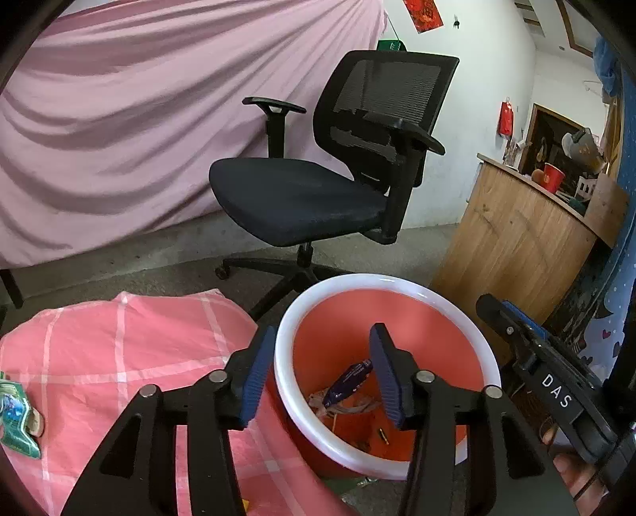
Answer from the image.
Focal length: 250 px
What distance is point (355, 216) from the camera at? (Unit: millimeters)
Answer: 467
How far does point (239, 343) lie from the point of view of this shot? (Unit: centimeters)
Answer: 22.3
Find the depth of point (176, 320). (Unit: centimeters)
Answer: 20.6
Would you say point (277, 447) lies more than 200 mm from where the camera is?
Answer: nope
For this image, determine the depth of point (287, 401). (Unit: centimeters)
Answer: 17.7
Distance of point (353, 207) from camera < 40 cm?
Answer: nope
